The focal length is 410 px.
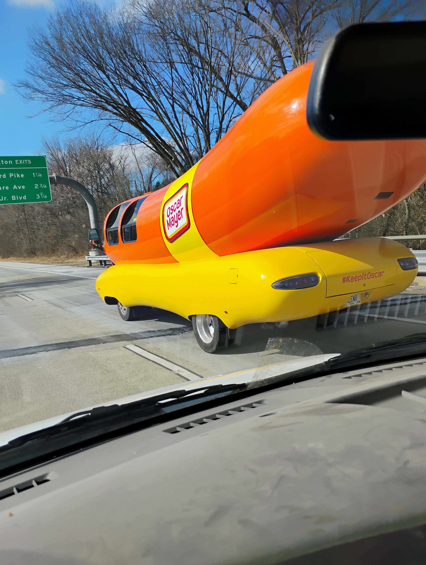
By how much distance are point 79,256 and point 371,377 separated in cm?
3747

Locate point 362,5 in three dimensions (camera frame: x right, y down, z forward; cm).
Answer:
(136, -254, 379)

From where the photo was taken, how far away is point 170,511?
134cm

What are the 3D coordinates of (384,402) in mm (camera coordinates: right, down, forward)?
(900, 632, 2165)

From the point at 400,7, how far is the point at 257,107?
1.43 metres

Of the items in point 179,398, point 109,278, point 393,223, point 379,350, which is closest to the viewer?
point 179,398

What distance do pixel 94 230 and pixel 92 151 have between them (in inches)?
675

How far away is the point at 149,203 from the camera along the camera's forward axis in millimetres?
6191

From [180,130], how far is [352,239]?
533 inches

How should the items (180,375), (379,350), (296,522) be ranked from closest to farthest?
(296,522) → (379,350) → (180,375)

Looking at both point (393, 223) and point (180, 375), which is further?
point (393, 223)

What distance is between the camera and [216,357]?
4781mm

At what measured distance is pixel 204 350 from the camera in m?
5.04

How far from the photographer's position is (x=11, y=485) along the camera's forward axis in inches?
63.9

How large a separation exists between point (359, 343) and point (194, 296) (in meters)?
2.03

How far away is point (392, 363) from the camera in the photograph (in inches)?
114

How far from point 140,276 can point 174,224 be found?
1.24 meters

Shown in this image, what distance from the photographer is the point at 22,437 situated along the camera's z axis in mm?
1938

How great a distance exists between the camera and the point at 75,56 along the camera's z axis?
14733 mm

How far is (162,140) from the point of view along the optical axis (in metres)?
17.6

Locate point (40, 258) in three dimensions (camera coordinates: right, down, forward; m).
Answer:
(-18.09, -2.49, 43.28)

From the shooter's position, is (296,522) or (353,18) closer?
(296,522)

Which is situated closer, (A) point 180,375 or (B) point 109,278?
(A) point 180,375
